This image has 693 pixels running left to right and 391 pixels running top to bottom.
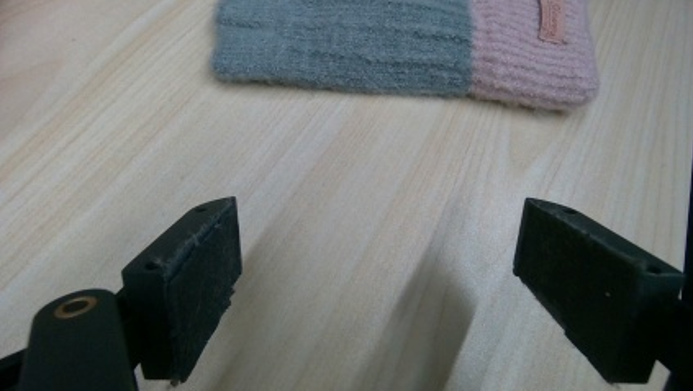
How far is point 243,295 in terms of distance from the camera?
107mm

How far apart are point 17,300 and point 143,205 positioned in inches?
1.57

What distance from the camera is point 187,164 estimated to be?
0.121 metres

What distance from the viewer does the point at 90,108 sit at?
0.124 metres

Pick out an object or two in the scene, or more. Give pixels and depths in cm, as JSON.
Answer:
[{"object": "glove", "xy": [369, 40], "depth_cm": 13.8}]

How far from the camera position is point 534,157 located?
0.142 m

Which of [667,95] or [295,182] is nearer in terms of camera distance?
[295,182]

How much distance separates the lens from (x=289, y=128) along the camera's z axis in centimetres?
13.2

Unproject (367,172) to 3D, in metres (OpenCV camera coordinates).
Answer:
(0.008, -0.008, 0.129)

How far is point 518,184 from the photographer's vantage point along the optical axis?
135mm

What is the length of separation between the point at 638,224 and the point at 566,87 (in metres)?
0.060

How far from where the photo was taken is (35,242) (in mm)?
105

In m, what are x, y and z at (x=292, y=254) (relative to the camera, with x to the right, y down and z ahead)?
(-0.017, 0.019, 0.113)

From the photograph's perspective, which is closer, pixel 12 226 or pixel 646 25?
pixel 12 226

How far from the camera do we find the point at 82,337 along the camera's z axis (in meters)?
0.052

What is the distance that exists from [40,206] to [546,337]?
164 millimetres

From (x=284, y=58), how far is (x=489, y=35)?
0.267 feet

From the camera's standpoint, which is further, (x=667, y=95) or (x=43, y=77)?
(x=667, y=95)
